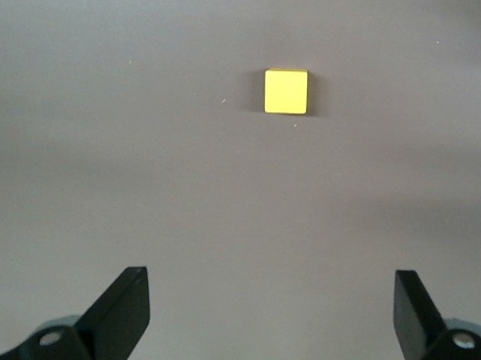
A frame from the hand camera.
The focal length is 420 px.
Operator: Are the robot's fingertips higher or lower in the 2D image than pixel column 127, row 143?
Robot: In the 2D image, the robot's fingertips appear lower than pixel column 127, row 143.
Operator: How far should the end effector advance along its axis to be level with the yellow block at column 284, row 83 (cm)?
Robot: Still 34.2 cm.
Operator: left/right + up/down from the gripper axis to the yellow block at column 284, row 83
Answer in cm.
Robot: It's 0.8 cm to the left and 7.3 cm up.
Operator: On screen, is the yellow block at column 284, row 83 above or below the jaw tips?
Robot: The yellow block at column 284, row 83 appears above the jaw tips in the picture.
